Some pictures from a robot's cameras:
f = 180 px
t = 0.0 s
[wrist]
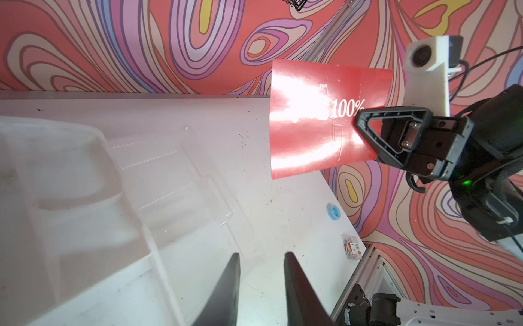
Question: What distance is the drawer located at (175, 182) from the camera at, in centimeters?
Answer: 42.8 centimetres.

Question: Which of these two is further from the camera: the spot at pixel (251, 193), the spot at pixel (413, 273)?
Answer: The spot at pixel (413, 273).

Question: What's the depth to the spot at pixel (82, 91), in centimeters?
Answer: 42.8 centimetres.

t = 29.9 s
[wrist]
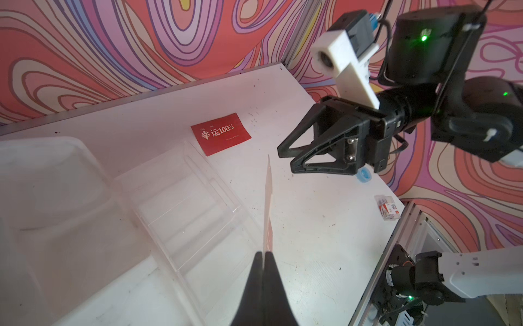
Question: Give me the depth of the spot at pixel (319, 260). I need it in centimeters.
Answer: 45.4 centimetres.

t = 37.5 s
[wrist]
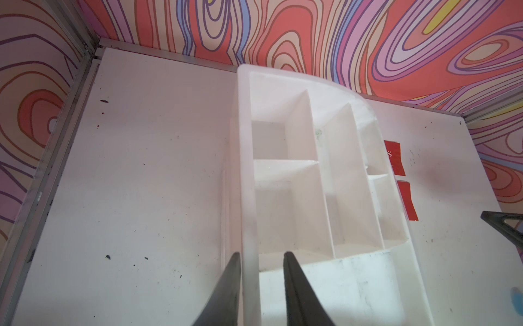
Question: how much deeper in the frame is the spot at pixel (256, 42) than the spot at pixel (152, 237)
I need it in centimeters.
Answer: 13.0 centimetres.

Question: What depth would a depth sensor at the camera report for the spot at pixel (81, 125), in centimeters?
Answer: 33.8 centimetres.

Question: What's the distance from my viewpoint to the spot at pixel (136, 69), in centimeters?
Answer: 40.1 centimetres.

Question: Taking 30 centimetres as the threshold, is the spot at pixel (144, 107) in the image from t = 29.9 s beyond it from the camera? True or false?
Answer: True.

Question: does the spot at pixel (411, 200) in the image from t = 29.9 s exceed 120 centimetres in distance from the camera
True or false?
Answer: False.

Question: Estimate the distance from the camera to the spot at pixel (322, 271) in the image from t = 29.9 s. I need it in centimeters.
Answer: 44.4 centimetres.

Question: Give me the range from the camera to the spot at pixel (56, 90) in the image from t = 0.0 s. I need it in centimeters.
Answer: 39.8 centimetres.

